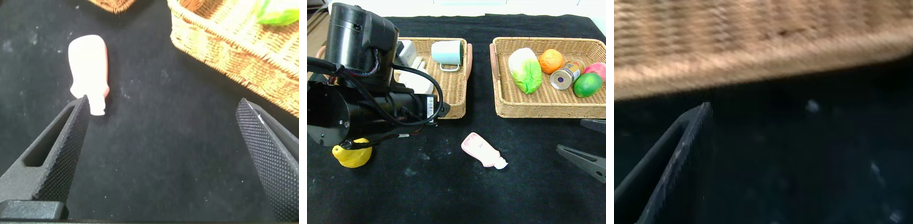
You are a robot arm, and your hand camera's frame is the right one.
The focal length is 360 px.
Q: Give me the depth of the spot at pixel 825,173.
A: around 22.5 cm
Q: Of the spot at pixel 843,140 and the spot at pixel 904,30, which is a longer way from the camera?
A: the spot at pixel 843,140
Q: How far is the spot at pixel 739,120 to the spot at pixel 744,79?
A: around 2.6 cm
Q: The spot at pixel 904,218 is how far from the camera?
A: around 22.3 cm
Q: Estimate how far the spot at pixel 843,140 lies from the spot at pixel 825,173 in the physical scene.
A: around 2.3 cm
Q: what depth is the spot at pixel 904,175 at
A: around 22.3 cm
